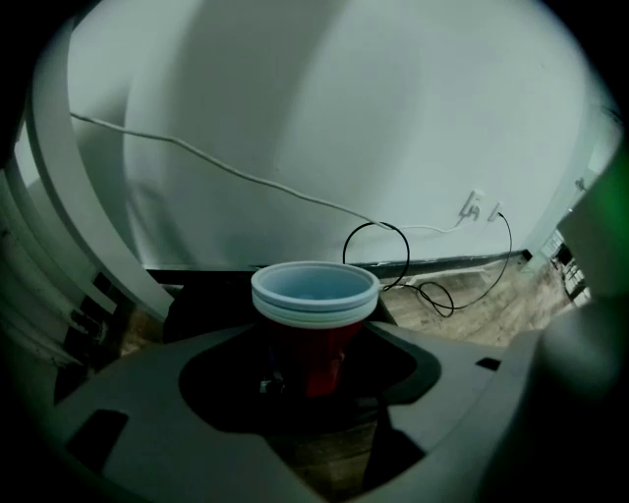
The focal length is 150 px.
Pixel (x=305, y=225) or pixel (x=244, y=210), farther from camera?
A. pixel (x=305, y=225)
B. pixel (x=244, y=210)
A. pixel (x=305, y=225)
Pixel (x=239, y=255) or pixel (x=323, y=206), farther from camera?
A. pixel (x=239, y=255)
B. pixel (x=323, y=206)
A. pixel (x=239, y=255)
Pixel (x=408, y=129) or pixel (x=404, y=202), farther from camera?
A. pixel (x=408, y=129)
B. pixel (x=404, y=202)
B. pixel (x=404, y=202)
Can you estimate how far pixel (x=305, y=225) is from pixel (x=244, y=210)?
A. 3.6 in
B. 5.6 in
B. 5.6 in
What depth does the camera see pixel (x=282, y=221) at?
A. 4.0 in
B. 13.0 in
C. 7.2 in
D. 23.7 in
B. 13.0 in
